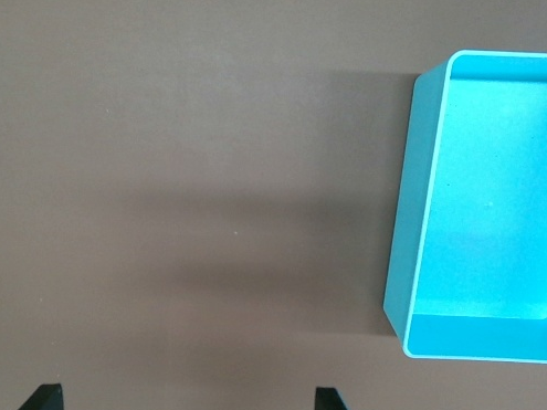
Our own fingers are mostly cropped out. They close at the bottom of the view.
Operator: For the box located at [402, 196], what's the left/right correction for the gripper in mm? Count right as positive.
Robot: +233
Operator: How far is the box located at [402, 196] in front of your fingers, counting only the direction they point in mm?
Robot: 361
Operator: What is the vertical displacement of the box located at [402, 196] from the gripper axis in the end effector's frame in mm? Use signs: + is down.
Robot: -75
